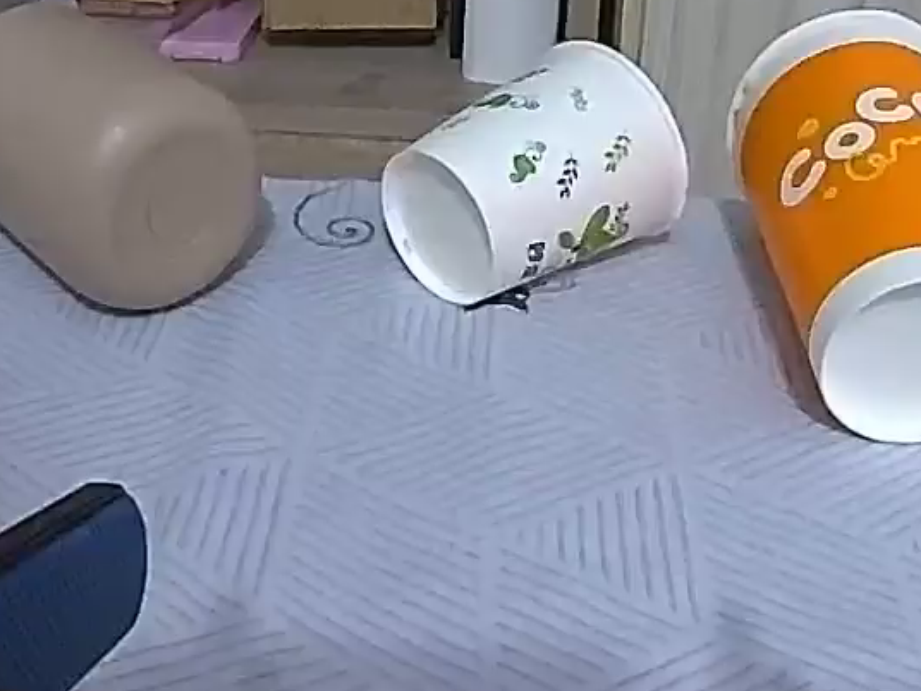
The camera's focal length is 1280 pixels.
**Question:** Making a two-panel strip of the white paper cup located at (571, 164) and the orange cup located at (847, 133) arranged as they are in the photo, which panel goes on the left, the white paper cup located at (571, 164) or the orange cup located at (847, 133)?
**Answer:** the white paper cup

**Question:** Would sliding the orange cup located at (847, 133) leftward in the image start closing the horizontal gap to the white paper cup located at (571, 164)?
**Answer:** yes

